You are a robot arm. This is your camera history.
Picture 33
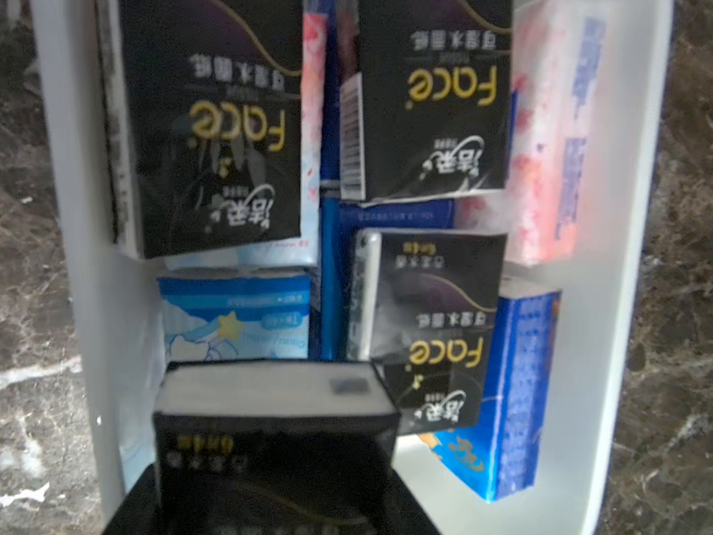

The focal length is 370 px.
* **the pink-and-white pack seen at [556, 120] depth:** 13.1cm
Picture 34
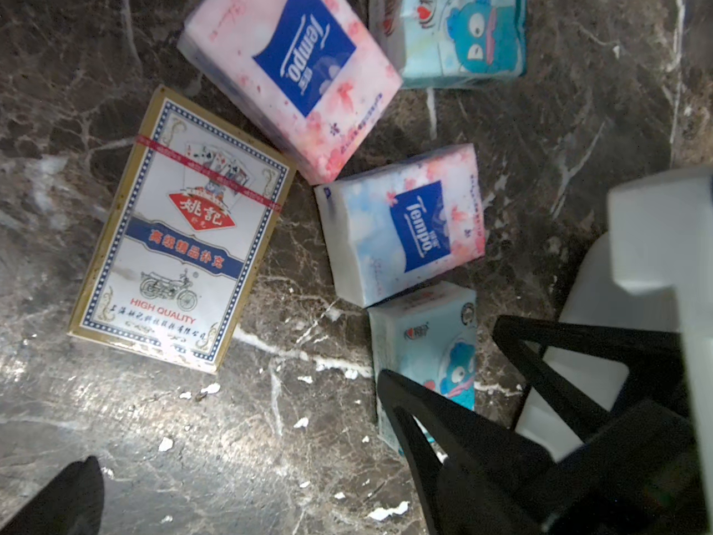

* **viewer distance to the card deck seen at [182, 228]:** 12.8cm
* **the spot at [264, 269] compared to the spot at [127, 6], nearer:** the spot at [127, 6]
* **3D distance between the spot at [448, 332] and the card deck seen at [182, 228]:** 13.4cm
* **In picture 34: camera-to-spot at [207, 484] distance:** 17.0cm
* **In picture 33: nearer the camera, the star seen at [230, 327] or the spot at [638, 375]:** the star seen at [230, 327]
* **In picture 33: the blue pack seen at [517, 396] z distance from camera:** 14.7cm
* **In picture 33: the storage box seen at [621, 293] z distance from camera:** 14.1cm
